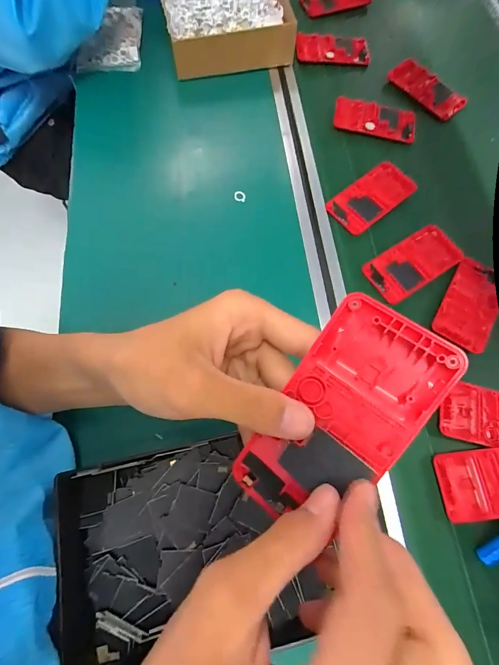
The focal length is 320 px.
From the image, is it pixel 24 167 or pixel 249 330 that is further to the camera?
pixel 24 167

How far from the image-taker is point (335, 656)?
0.329 feet

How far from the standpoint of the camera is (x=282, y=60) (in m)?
0.516

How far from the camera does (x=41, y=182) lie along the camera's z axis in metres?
0.742

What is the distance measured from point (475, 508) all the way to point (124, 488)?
0.335 metres

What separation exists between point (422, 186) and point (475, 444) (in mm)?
478

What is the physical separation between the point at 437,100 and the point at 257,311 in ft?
1.888

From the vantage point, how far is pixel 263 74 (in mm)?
528

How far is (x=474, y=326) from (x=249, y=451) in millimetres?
341

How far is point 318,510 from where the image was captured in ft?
0.473

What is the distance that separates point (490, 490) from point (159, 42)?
2.378 feet

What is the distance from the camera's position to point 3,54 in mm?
472

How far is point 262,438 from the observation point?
0.176 m

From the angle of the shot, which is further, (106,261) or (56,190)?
(106,261)

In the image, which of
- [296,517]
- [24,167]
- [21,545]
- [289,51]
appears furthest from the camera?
[24,167]

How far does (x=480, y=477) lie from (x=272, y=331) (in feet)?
0.993

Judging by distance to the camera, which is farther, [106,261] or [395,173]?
[106,261]

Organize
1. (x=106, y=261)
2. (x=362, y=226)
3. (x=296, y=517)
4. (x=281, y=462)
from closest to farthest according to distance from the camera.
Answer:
(x=296, y=517) < (x=281, y=462) < (x=362, y=226) < (x=106, y=261)

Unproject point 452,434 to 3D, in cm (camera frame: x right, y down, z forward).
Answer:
(21.4, 10.8, 34.2)

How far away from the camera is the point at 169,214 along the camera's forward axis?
76.6 centimetres

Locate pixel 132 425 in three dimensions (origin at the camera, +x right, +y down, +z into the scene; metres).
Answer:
(-0.127, 0.101, 0.353)

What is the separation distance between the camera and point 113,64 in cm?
51.6

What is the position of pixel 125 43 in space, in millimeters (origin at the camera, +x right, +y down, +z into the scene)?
(-195, -456, 510)
